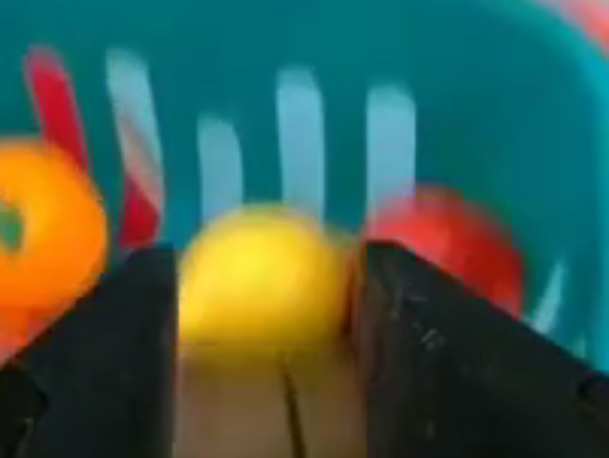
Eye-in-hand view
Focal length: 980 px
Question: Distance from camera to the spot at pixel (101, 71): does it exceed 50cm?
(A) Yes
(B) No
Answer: B

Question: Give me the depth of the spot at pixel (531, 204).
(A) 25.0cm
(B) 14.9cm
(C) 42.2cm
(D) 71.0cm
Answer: A

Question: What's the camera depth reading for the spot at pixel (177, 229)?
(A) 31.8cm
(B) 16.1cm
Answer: A

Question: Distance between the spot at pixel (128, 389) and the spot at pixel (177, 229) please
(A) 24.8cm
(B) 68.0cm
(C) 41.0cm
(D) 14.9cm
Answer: A

